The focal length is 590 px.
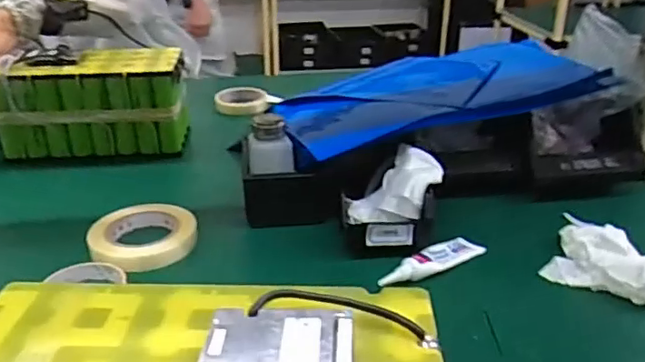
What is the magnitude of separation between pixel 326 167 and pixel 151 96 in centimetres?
32.3

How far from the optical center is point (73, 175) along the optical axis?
936mm

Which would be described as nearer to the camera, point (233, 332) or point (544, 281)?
point (233, 332)

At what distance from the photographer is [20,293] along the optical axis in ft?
1.236

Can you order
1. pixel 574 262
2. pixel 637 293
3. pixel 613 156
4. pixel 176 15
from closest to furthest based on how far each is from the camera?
1. pixel 637 293
2. pixel 574 262
3. pixel 613 156
4. pixel 176 15

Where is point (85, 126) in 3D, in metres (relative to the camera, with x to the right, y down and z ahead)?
(-0.357, -0.082, 0.887)

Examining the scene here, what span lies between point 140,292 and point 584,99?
63.8 centimetres

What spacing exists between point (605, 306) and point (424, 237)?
189 millimetres

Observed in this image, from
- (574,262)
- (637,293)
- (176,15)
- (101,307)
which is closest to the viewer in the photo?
(101,307)

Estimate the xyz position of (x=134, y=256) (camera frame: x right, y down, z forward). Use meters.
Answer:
(-0.211, 0.085, 0.662)

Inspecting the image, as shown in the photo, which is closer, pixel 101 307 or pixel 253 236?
pixel 101 307

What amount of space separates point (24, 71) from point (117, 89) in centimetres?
13.1

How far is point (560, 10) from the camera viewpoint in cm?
167.9

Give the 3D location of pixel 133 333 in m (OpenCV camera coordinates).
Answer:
(-0.111, 0.089, 0.345)

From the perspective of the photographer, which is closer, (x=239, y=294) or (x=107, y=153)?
(x=239, y=294)

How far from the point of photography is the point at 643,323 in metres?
0.551

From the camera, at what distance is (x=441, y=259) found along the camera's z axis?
0.629 m

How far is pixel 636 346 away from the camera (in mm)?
539

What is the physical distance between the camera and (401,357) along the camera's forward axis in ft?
1.068

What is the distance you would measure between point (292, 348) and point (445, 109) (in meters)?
0.466

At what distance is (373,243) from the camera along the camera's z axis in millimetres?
642

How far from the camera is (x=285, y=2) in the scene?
2.851 m

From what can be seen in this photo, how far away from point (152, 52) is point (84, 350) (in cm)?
69.4
